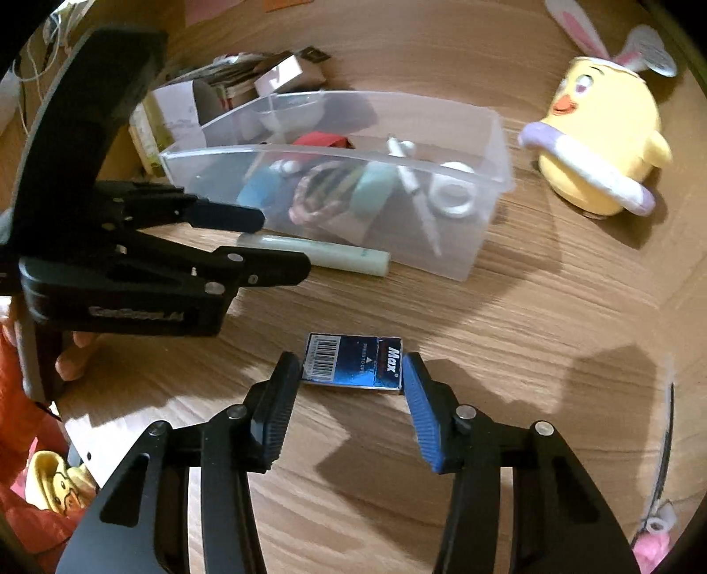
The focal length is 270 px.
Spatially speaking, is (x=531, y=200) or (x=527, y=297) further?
(x=531, y=200)

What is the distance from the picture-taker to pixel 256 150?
0.139 metres

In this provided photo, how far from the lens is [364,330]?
0.148m

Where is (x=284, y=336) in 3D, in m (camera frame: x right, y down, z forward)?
(-0.036, 0.024, 0.150)

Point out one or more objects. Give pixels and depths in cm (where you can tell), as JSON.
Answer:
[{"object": "yellow chick plush", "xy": [606, 137]}, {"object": "wooden tabletop", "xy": [508, 336], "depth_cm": 13.6}]

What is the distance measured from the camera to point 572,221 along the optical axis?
0.194 meters

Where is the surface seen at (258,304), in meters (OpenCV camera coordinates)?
(-0.057, 0.007, 0.165)

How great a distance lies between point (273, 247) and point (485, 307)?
0.460 ft

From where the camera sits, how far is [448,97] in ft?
0.905

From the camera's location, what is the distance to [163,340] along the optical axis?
153 mm

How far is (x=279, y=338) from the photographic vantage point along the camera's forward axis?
5.87 inches

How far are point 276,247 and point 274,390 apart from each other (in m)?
0.109

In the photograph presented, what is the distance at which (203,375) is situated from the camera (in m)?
0.137

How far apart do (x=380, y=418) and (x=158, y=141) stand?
45.2 cm

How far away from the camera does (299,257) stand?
0.140 m

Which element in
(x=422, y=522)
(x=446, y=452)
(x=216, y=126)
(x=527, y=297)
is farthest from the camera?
(x=216, y=126)

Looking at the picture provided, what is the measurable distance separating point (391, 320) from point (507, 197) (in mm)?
182

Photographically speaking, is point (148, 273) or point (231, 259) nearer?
point (148, 273)
